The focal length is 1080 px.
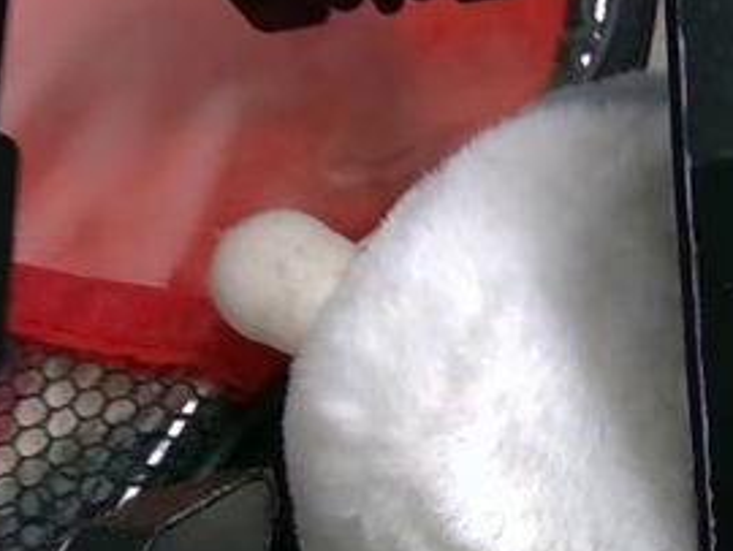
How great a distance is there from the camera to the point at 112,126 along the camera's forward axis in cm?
17.9

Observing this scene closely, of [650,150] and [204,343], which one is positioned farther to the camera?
[204,343]

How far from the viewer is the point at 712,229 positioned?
0.239 ft

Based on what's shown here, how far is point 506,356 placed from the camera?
0.291 ft

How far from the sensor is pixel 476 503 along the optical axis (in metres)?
0.08

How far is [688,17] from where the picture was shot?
7.7 centimetres

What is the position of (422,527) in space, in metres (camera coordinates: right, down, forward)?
(0.005, 0.021, 0.086)

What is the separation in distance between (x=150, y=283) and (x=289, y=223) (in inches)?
1.66

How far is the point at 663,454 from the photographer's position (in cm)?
8.0

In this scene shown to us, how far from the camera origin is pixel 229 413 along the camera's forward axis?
5.38 inches

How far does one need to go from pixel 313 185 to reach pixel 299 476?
0.07 m

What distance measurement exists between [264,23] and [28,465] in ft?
0.20

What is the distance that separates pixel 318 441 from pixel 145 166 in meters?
0.09

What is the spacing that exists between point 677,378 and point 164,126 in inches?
4.50

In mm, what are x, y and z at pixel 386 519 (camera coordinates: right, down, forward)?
(2, 20, 89)

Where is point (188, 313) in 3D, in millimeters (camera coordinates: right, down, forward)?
(-23, 5, 148)

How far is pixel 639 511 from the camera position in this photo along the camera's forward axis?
79mm

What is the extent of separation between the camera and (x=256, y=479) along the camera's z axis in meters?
0.10
